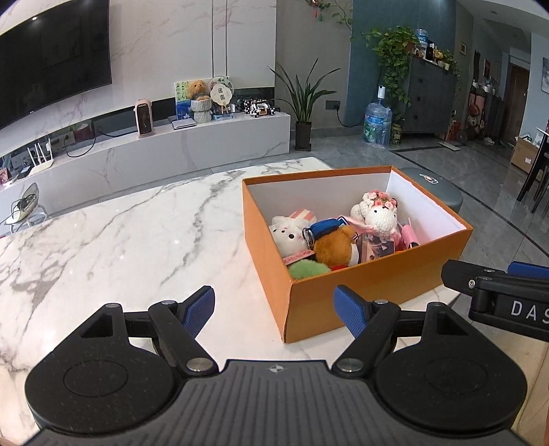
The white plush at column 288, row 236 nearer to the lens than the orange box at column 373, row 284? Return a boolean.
false
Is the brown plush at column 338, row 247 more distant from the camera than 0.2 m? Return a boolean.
true
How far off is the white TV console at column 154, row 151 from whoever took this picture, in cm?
approx. 142.0 cm
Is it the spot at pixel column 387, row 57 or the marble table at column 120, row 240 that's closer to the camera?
the marble table at column 120, row 240
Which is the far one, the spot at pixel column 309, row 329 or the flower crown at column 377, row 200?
the flower crown at column 377, row 200
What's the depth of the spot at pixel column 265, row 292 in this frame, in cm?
approx. 35.4 cm
